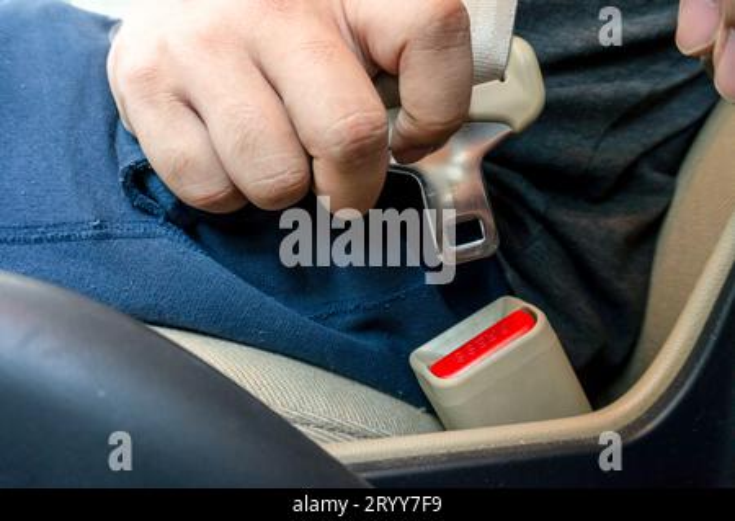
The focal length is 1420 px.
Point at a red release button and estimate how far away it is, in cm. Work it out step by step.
Pixel: (485, 343)
Edges: (433, 373), (533, 316)
Span in the image = sqrt((533 - 433)^2 + (373 - 316)^2) = 115 px
Physical span: about 3.3 cm
Depth = focal length * physical span / span in the image = 1420 * 3.3 / 115 = 40.7 cm
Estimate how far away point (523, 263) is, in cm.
43.8
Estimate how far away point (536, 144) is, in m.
0.436
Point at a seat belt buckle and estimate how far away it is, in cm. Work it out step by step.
Pixel: (467, 154)
Edges: (438, 257), (526, 43)
Span in the image = sqrt((526 - 438)^2 + (257 - 43)^2) = 231 px
Physical span: about 6.6 cm
Depth = focal length * physical span / span in the image = 1420 * 6.6 / 231 = 40.6 cm
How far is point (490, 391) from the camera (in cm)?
40.3
